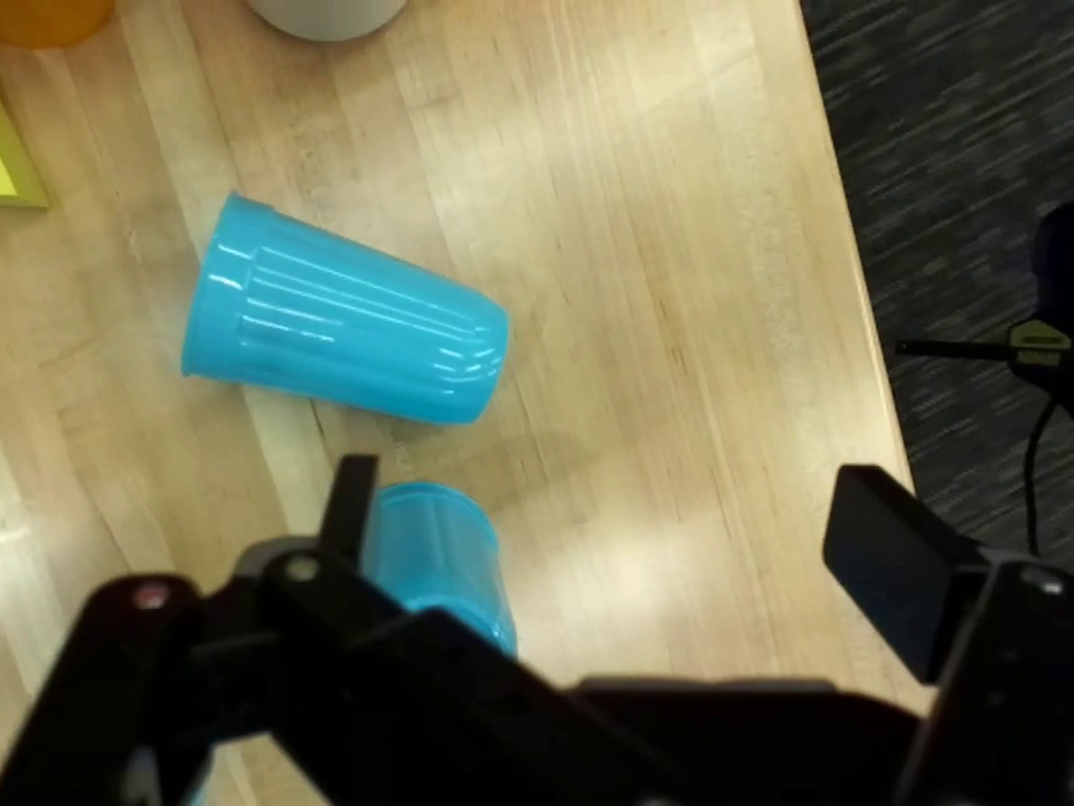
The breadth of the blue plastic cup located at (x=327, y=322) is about 2.4 inches.
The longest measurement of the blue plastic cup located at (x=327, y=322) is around 4.7 inches.
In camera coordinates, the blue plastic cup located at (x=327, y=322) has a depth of 12.0 inches.
